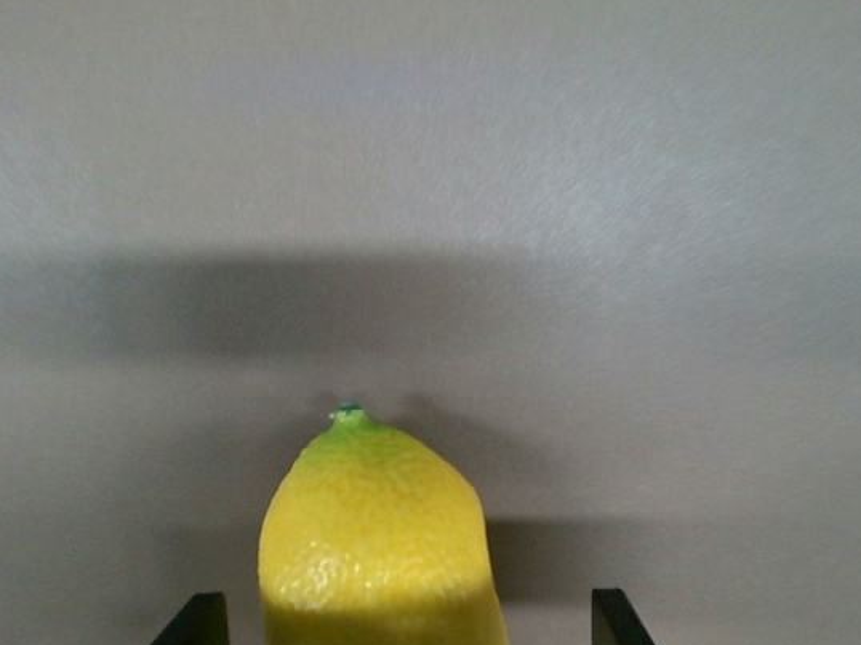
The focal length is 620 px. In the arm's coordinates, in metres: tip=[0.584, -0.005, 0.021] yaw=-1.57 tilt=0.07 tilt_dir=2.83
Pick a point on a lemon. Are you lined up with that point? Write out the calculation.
Lemon: at (381, 612)
Going straight down, the gripper lands at: (411, 599)
Offset right in the picture ≈ -0.004 m
Offset up in the picture ≈ 0.014 m, after correcting for the viewing angle (in raw pixels, the point is below the landing spot)
Picture right, in the arm's axes = (cos(yaw), sin(yaw)) = (cos(-1.57), sin(-1.57)) = (0.001, -1.000)
Picture up, in the arm's axes = (-sin(yaw), cos(yaw)) = (1.000, 0.001)
Move = offset right × picture right + offset up × picture up = -0.004 × (0.001, -1.000) + 0.014 × (1.000, 0.001) = (0.014, 0.004) m
New position = tip + move = (0.584, -0.005) + (0.014, 0.004) = (0.598, -0.001) m
Length of the move = √(0.014² + 0.004²) = 0.015 m
Lined up (within 0.02 m)? 0.015 < 0.02, so yes
